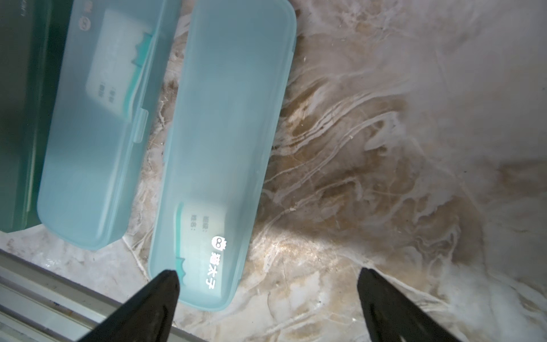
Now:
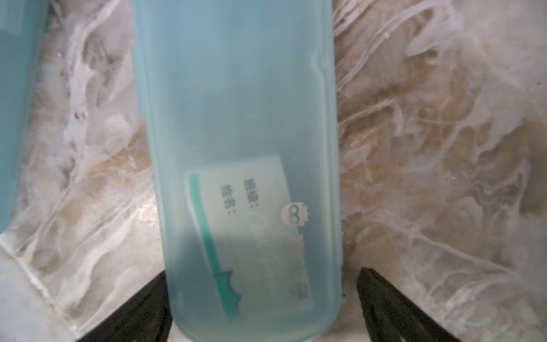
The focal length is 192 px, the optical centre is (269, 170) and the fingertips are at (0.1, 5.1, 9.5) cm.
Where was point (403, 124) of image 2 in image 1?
[362, 193]
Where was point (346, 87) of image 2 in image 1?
[323, 168]
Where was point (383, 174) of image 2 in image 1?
[347, 224]
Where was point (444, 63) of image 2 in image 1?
[391, 155]
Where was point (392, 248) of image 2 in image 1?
[353, 274]
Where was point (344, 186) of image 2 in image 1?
[320, 230]
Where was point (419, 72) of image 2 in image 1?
[373, 161]
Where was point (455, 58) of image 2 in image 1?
[399, 152]
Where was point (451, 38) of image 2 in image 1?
[397, 140]
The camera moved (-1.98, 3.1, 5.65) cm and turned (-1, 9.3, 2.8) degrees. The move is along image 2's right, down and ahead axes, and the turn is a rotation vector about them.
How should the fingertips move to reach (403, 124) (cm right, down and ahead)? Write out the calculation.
In image 1: (362, 193)
Lens distortion: small
Corrected for the turn = (362, 193) rotated by (1, -9.3, -2.8) degrees = (327, 185)
Shift in x = 327 - 403 = -76 px
Pixels from centre = 327 - 269 = 58 px
Depth = (focal length * move right - pixels from centre * move ahead) / shift = (192 * (-1.98) - 58 * 5.65) / (-76) = (-380.16 - 327.7) / (-76) = -707.86 / (-76) = 9.3 cm
Right of the camera = (x - centre x) * depth / focal length = (403 - 269) * 9.3 / 192 = 6.5 cm
Down from the camera = (y - centre y) * depth / focal length = (124 - 170) * 9.3 / 192 = -2.2 cm
From the fingertips = (right, down, depth) - fingertips = (6.5, -2.2, 9.3) - (0.1, 5.1, 9.5) = (6.4, -7.3, -0.2) cm
Between the fingers? no
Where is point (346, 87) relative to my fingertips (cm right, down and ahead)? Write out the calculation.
In image 1: (323, 168)
Lens distortion: small
Corrected for the turn = (323, 168) rotated by (1, -9.3, -2.8) degrees = (290, 163)
Shift in y = 163 - 87 = 76 px
Pixels from centre = 163 - 170 = -7 px
Depth = (focal length * move down - pixels from centre * move ahead) / shift = (192 * 3.1 - (-7) * 5.65) / 76 = (595.2 - (-39.55)) / 76 = 634.75 / 76 = 8.4 cm
Right of the camera ≈ 3.3 cm
Down from the camera ≈ -3.4 cm
From the fingertips = (right, down, depth) - fingertips = (3.3, -3.4, 8.4) - (0.1, 5.1, 9.5) = (3.2, -8.5, -1.1) cm
Between the fingers? no
